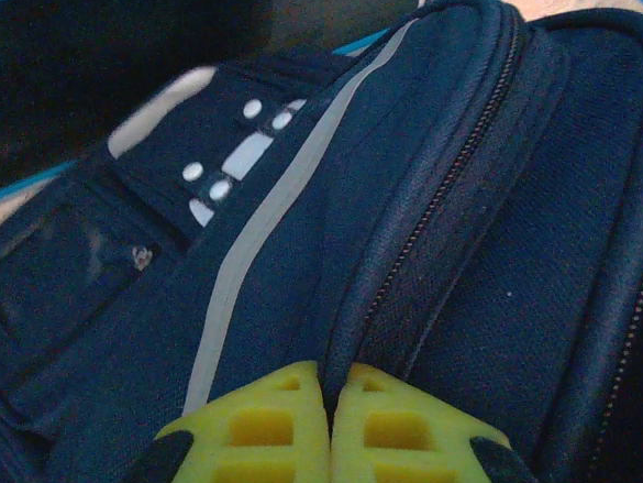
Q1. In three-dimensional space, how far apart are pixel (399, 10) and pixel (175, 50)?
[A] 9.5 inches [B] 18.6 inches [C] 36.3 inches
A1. [A]

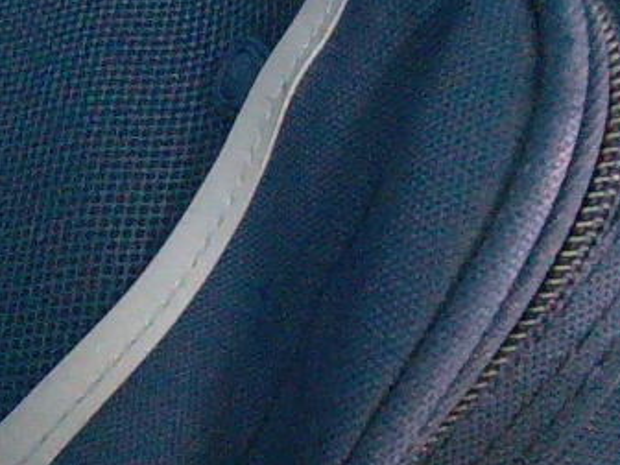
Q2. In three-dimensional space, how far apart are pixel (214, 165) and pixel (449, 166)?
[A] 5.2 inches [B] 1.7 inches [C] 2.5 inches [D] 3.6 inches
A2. [B]

